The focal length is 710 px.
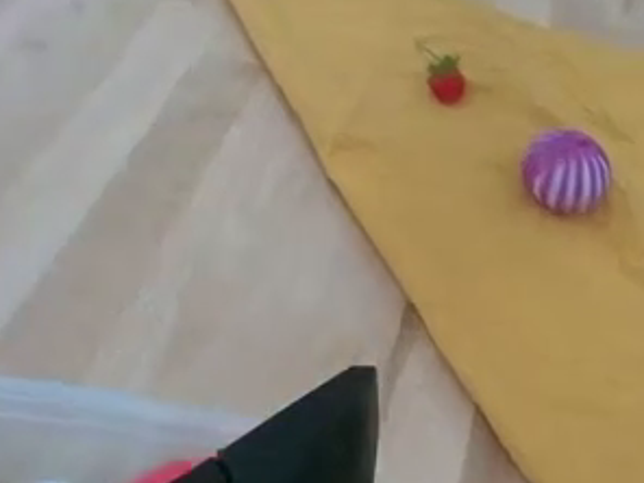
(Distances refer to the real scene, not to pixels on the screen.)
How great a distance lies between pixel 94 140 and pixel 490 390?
0.286 m

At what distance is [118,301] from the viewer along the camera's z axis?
1.282ft

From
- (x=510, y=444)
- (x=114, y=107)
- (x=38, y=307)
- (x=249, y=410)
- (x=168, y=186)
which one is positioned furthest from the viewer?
(x=114, y=107)

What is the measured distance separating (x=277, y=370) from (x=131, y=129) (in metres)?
0.199

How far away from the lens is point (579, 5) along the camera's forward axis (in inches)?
22.86

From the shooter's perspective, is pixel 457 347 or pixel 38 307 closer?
pixel 457 347

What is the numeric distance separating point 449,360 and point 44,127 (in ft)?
0.951

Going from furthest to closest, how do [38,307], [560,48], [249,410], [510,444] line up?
[560,48], [38,307], [249,410], [510,444]

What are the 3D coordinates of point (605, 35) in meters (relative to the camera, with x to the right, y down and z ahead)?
(0.232, -0.170, 0.553)

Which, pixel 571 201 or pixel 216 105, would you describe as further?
pixel 216 105

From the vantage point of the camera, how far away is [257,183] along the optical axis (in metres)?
0.445

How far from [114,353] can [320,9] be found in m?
0.314

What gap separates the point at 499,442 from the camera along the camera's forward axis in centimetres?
32.9

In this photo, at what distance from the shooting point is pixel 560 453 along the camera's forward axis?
31.3 centimetres

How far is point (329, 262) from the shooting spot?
405mm

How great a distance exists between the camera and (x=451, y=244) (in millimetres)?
402

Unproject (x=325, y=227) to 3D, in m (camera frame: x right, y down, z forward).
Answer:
(0.004, -0.008, 0.421)

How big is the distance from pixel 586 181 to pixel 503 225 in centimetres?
5.6

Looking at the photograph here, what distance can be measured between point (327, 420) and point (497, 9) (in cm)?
55.1

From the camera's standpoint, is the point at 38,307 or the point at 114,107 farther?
the point at 114,107

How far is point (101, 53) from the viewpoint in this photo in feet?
1.722

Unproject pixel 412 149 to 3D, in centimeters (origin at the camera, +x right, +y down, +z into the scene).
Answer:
(5.9, -5.9, 45.5)

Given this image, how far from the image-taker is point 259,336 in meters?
0.374
